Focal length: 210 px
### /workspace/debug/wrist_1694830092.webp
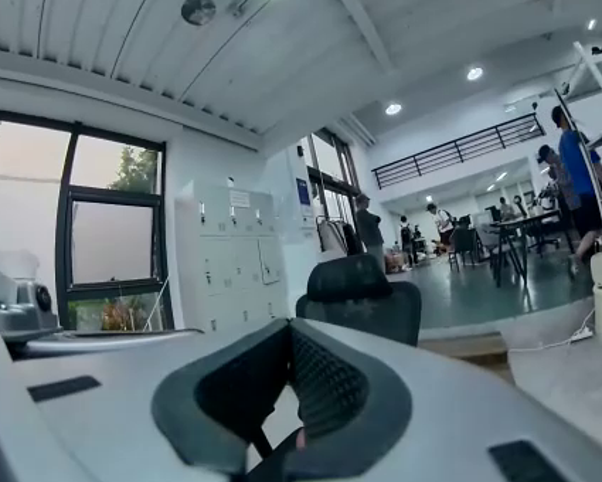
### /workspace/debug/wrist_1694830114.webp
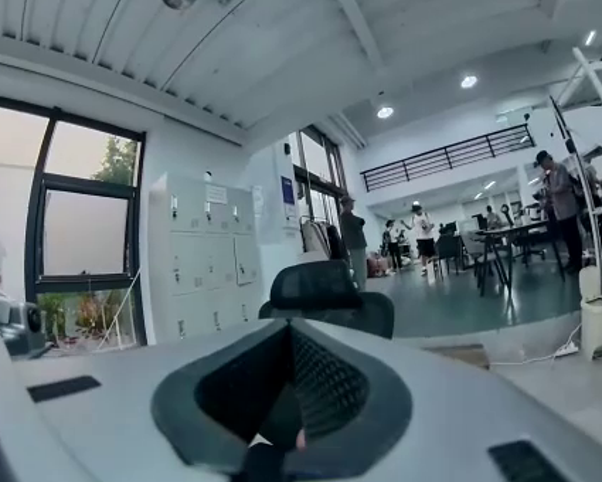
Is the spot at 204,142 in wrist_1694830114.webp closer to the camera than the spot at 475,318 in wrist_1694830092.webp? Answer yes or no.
No
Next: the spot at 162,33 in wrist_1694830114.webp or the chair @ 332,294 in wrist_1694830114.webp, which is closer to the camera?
chair @ 332,294 in wrist_1694830114.webp
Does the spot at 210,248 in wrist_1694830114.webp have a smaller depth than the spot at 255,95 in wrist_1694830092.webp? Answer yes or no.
Yes
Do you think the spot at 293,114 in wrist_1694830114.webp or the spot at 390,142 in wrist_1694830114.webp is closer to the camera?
spot at 293,114 in wrist_1694830114.webp
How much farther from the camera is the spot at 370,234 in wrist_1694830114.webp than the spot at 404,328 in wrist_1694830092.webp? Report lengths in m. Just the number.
4.50
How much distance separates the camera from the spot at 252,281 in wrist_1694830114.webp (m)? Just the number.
1.94
